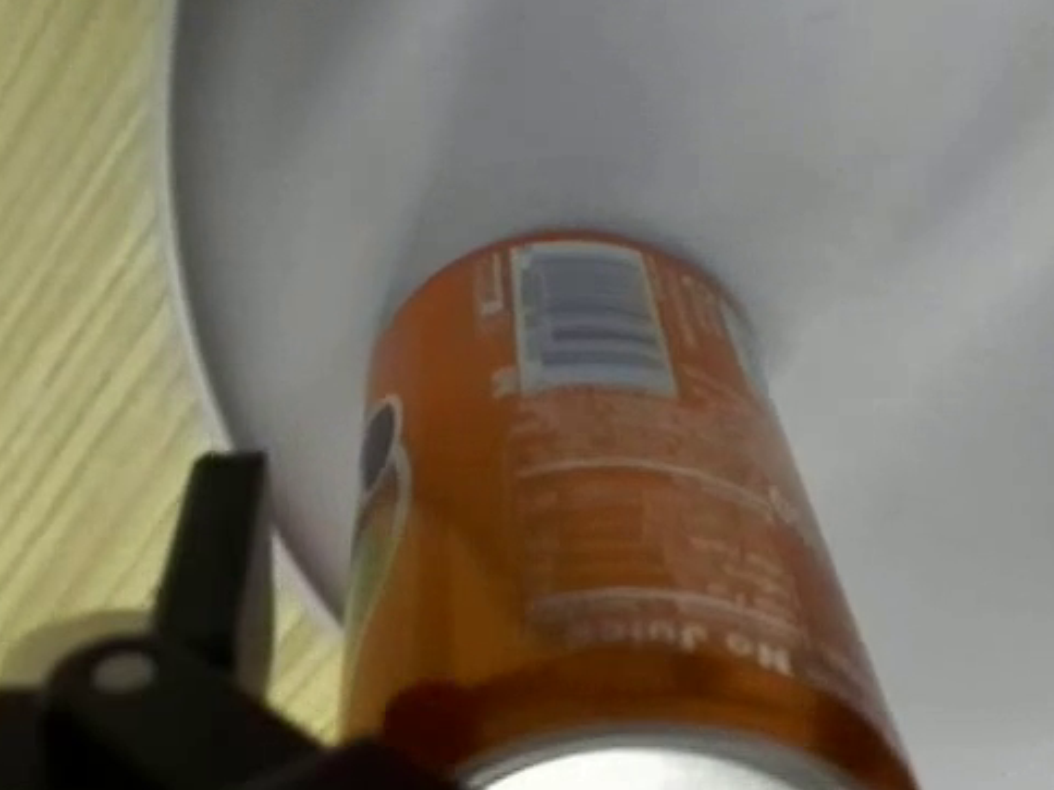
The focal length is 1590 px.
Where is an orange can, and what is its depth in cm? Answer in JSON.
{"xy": [604, 636], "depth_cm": 14.7}
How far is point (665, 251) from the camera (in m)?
0.23
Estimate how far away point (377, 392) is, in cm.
21.5
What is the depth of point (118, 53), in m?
0.22
